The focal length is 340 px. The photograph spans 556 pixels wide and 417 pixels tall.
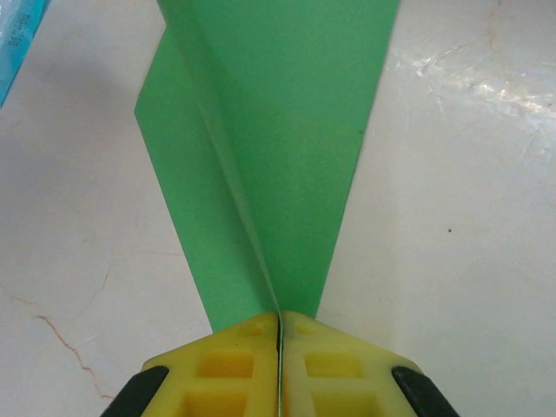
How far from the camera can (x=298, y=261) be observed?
0.10 meters

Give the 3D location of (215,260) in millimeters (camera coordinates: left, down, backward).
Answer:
(20, 17, -112)

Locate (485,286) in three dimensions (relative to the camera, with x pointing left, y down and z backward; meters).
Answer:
(-0.049, 0.018, -0.079)

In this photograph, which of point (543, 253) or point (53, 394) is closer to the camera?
point (543, 253)

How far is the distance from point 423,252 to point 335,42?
2.83 inches

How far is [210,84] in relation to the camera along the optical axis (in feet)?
0.43

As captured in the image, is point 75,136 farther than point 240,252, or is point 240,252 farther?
point 75,136

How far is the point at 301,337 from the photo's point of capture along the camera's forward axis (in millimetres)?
76

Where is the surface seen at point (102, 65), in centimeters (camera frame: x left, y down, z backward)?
(8.4, -6.9, -16.2)

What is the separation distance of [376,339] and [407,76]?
0.243 ft

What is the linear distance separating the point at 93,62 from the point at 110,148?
0.05 m

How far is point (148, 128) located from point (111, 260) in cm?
5.5

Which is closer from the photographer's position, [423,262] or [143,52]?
[423,262]

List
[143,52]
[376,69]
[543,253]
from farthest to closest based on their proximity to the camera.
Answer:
1. [143,52]
2. [376,69]
3. [543,253]

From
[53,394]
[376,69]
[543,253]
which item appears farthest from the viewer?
[53,394]

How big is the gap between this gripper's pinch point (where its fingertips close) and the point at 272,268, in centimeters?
1.8

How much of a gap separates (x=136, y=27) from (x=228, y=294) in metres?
0.13

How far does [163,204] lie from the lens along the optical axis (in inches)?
4.95

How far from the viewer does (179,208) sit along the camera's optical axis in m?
0.12

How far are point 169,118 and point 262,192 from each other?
2.16 inches

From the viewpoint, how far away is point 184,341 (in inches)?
4.30

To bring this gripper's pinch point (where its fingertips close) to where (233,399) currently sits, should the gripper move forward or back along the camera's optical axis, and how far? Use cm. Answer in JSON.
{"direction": "back", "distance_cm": 3.5}

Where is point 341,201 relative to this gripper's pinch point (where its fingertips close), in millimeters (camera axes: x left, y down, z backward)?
(-18, -36, -5)

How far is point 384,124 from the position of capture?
0.10 meters

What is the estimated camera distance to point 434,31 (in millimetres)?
99

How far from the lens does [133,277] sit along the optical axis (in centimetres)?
12.4

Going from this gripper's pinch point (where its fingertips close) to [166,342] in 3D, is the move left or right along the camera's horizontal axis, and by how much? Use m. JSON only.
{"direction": "left", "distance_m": 0.038}
